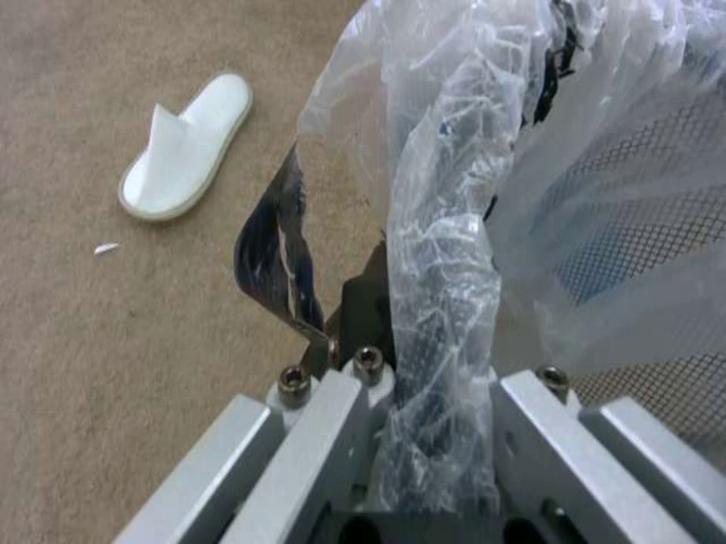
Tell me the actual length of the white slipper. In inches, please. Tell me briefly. My estimate is 9.6 in.
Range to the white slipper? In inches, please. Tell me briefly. 20.2 in, roughly.
